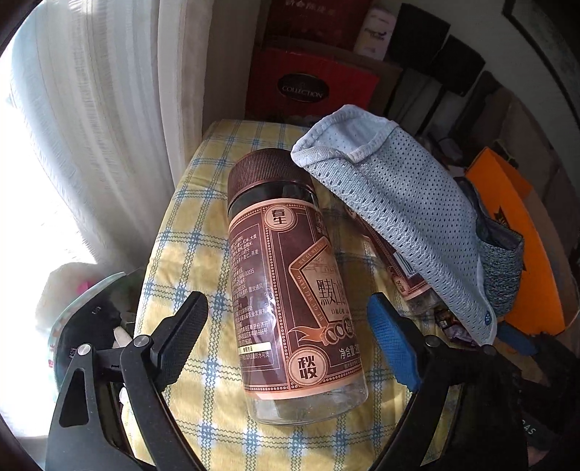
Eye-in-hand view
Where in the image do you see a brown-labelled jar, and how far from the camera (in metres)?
x=290, y=290, 0.097 m
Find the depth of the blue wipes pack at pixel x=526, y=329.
can't see any blue wipes pack
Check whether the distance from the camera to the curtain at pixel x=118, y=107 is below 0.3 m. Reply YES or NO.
YES
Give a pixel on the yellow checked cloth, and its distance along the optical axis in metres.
x=187, y=246, 0.163 m
